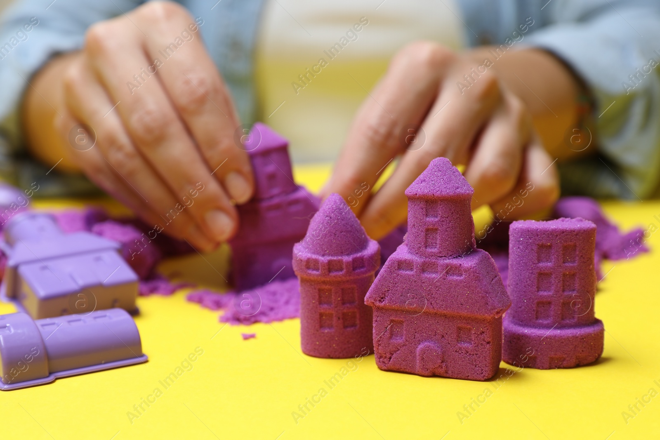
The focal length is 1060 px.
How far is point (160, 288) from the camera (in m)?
0.470
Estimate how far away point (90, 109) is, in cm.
51.1
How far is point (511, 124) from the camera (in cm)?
49.1
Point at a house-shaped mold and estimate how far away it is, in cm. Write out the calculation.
Position in the image: (438, 288)
Edge pixels: (438, 375), (440, 158)
Size in the image = √((440 − 438)² + (375 − 158)²) = 217 px
Actual size ≈ 7.4 cm
Depth = focal length × actual size / size in the image = 1060 × 7.4 / 217 = 36.1 cm
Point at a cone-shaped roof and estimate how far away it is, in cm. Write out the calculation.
Position in the image: (440, 182)
Edge pixels: (408, 187), (467, 181)
Size in the image = √((467 − 408)² + (187 − 181)²) = 59 px
Actual size ≈ 2.0 cm
Depth = focal length × actual size / size in the image = 1060 × 2.0 / 59 = 35.9 cm
